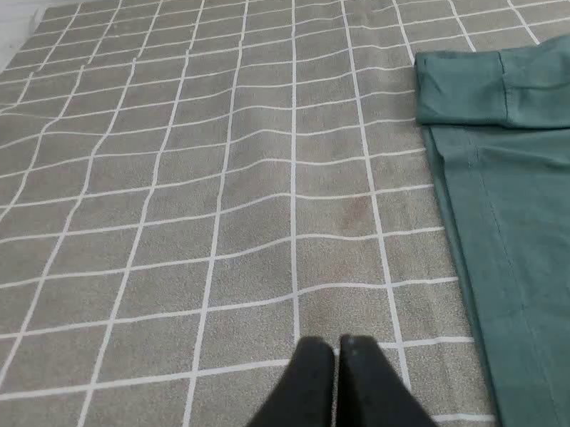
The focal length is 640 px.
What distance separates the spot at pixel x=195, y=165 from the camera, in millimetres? It's roughly 433 mm from the lens.
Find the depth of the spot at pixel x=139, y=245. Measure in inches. I'd estimate 14.8 in.
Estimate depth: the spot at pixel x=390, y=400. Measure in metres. Around 0.089 m.
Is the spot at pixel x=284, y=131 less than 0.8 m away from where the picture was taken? Yes.
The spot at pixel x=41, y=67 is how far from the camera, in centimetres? It's roughly 61.1 cm from the lens.
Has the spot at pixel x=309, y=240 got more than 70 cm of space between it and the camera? No.
